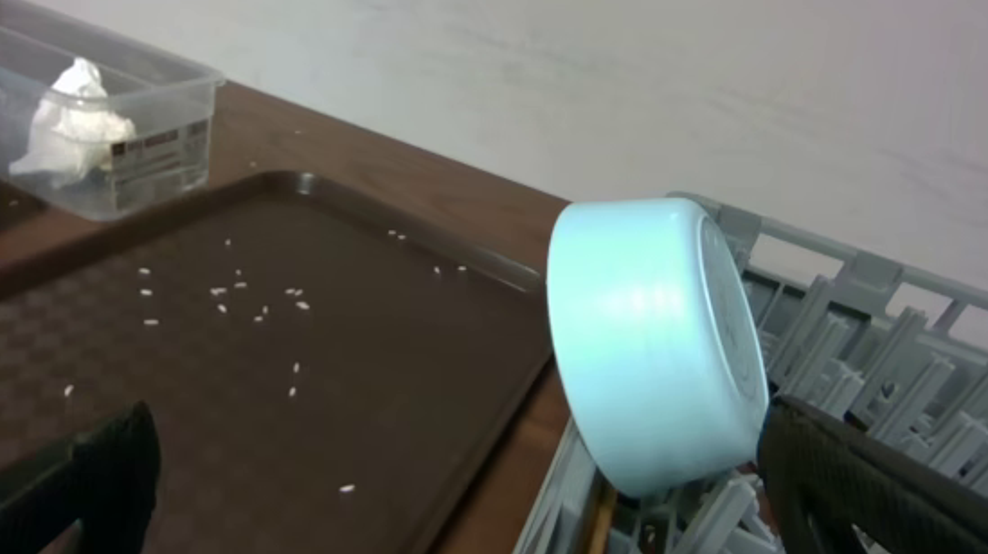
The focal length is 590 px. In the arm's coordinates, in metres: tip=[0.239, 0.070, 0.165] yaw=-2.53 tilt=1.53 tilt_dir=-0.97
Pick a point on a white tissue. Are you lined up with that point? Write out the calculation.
White tissue: at (74, 135)
Spot straight below the gripper: below the picture
Error right in the picture ≈ -0.247 m
Error up in the picture ≈ 0.303 m
Picture right, in the arm's axes = (cos(yaw), sin(yaw)) = (cos(-2.53), sin(-2.53)) = (-0.819, -0.574)
Picture up, in the arm's axes = (-sin(yaw), cos(yaw)) = (0.574, -0.819)
Move = error right · picture right + error up · picture up = -0.247 · (-0.819, -0.574) + 0.303 · (0.574, -0.819) = (0.376, -0.106) m
Target = tip + move = (0.239, 0.070) + (0.376, -0.106) = (0.615, -0.036) m
Length of the move = √(0.376² + (-0.106)²) = 0.391 m
Lined up (within 0.02 m)? 0.391 ≥ 0.02, so no
